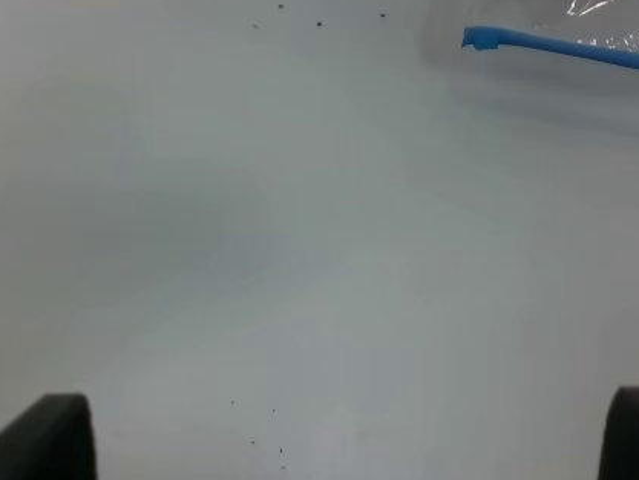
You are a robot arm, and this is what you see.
Prompt: Camera-to-spot at pixel (252, 338) range? A rough figure will do.
Response: 39 centimetres

Prompt: What depth does the camera see the spot at pixel (583, 414) at? A rough figure will do.
Response: 38 centimetres

Prompt: Is the spot at pixel (178, 203) located more distant from the camera compared to the spot at pixel (429, 437)?
Response: yes

Prompt: Distance of the spot at pixel (232, 221) from camera < 20 centimetres?
Response: no

Prompt: Tell me the distance from the camera to the spot at pixel (564, 356). A rough figure will do.
Response: 39 centimetres

